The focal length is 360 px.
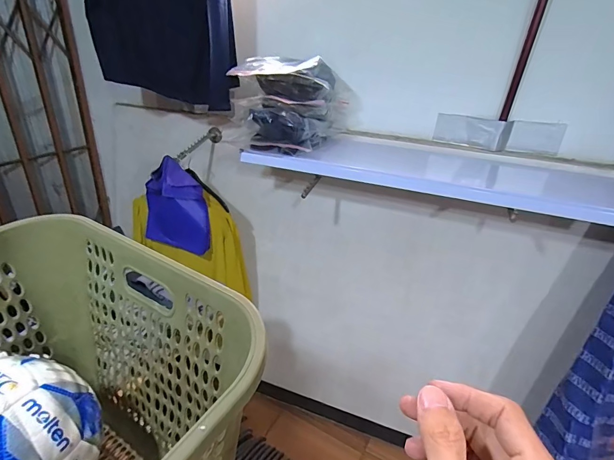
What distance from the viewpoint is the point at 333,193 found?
1391 mm

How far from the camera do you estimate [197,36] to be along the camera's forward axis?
1140mm

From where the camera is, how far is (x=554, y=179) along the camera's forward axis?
1182 millimetres

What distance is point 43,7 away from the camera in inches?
59.77

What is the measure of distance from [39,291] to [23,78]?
156.5 centimetres

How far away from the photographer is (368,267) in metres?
1.473

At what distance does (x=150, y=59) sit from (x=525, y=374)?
1.712 m

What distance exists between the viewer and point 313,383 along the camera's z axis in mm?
1643

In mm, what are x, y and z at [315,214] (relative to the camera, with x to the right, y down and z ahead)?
(35, -62, 1449)

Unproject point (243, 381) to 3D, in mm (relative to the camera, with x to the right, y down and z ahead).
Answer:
(-49, 118, 277)

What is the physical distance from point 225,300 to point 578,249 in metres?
1.248

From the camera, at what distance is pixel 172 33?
1149 mm

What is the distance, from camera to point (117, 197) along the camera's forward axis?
1902 mm

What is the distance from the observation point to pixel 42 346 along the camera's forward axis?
0.527m

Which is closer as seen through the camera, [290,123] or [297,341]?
[290,123]

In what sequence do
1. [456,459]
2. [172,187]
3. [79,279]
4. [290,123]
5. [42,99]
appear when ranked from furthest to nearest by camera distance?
[42,99]
[172,187]
[290,123]
[79,279]
[456,459]

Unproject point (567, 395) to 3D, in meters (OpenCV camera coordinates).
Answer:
(0.750, 0.478, 1.029)

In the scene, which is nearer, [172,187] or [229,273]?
[172,187]

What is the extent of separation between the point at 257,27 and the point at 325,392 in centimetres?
154.0

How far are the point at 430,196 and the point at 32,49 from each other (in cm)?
177.3

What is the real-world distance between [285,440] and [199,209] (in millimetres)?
1004

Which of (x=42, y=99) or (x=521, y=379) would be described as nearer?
(x=521, y=379)

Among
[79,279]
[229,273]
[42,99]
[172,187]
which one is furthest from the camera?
[42,99]
